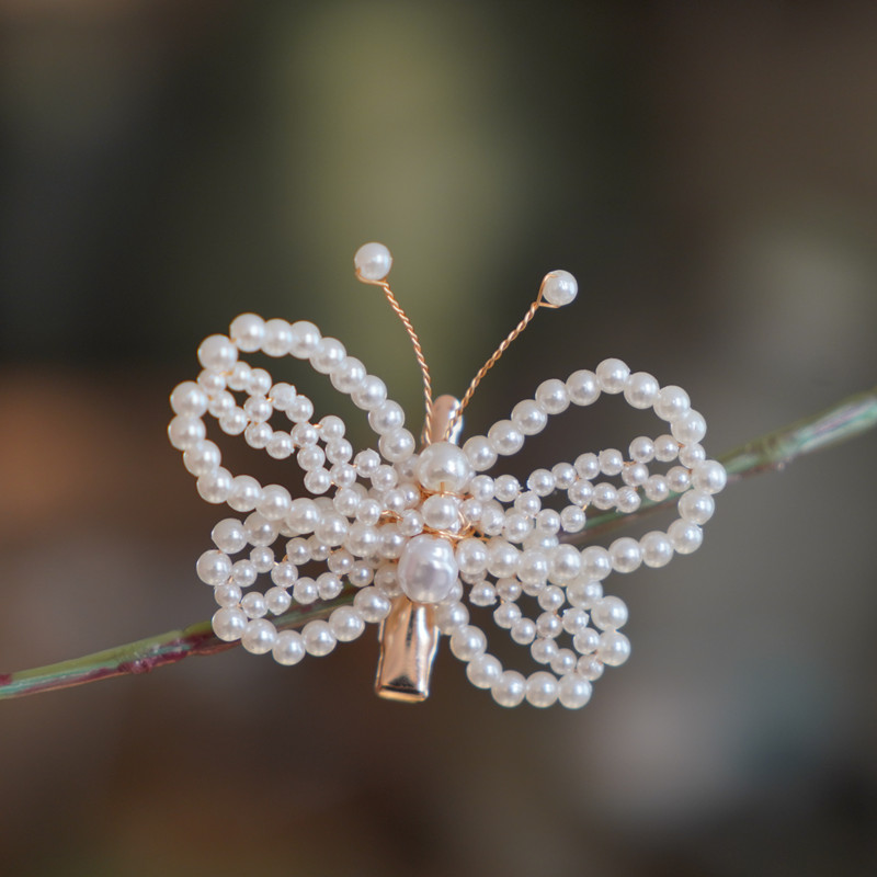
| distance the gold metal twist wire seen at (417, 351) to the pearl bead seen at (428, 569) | 20 mm. |
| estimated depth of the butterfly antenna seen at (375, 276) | 121 mm. |
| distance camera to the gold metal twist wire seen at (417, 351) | 123 mm. |
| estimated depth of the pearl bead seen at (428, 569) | 119 mm. |
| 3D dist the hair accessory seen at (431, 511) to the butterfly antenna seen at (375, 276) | 22 mm. |
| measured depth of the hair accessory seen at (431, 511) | 120 mm. |
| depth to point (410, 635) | 124 mm. |
